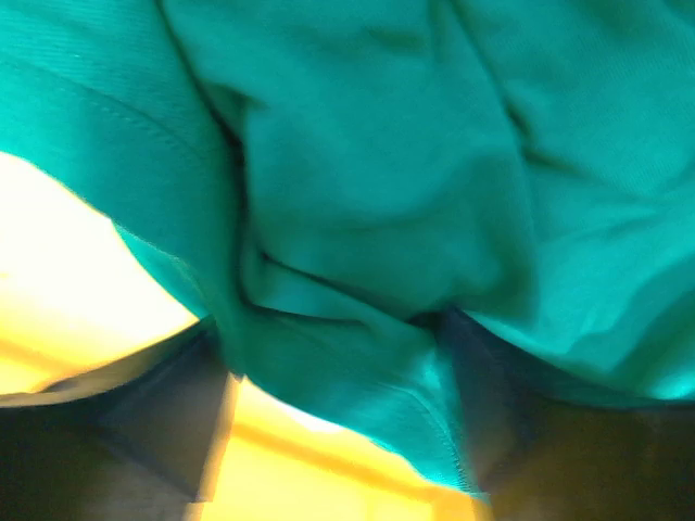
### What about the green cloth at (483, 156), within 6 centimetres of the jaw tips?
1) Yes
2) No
2

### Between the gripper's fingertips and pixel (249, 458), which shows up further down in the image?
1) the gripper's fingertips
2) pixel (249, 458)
2

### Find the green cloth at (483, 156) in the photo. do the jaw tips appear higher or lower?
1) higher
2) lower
2

